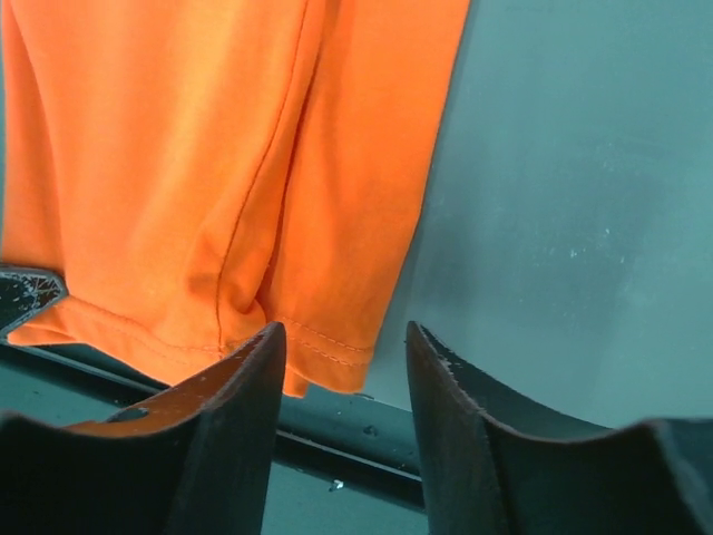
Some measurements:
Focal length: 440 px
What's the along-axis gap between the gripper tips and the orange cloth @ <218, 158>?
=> approx. 47 millimeters
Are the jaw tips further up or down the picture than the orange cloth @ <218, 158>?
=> down
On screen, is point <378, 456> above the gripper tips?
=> no
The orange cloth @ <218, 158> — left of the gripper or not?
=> yes
